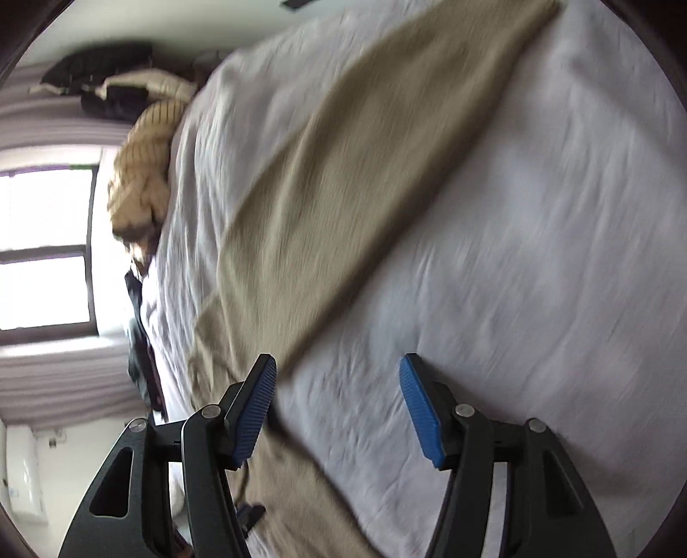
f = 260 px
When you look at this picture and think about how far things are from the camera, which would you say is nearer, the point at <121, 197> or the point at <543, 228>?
the point at <543, 228>
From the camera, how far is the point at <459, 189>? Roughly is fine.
9 centimetres
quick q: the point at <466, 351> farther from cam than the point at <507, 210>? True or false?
true
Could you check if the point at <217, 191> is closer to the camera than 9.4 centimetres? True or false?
false
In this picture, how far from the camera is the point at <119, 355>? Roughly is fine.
143 centimetres
